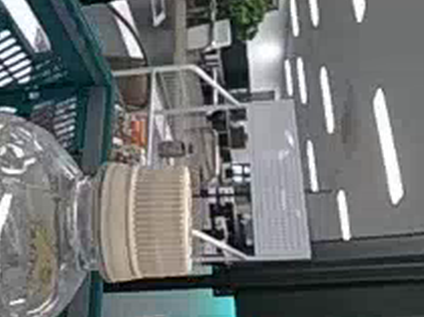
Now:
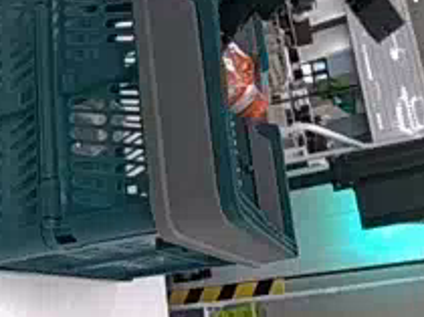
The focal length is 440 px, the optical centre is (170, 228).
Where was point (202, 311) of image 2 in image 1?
out of view
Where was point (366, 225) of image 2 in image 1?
out of view
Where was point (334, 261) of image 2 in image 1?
out of view
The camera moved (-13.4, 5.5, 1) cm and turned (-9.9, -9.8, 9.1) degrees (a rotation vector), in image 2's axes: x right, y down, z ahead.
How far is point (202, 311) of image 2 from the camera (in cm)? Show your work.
Same point in image 1: out of view, so can't triangulate
Estimated depth: about 205.7 cm
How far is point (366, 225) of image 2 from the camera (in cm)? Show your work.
Same point in image 1: out of view, so can't triangulate
Estimated depth: about 152.7 cm
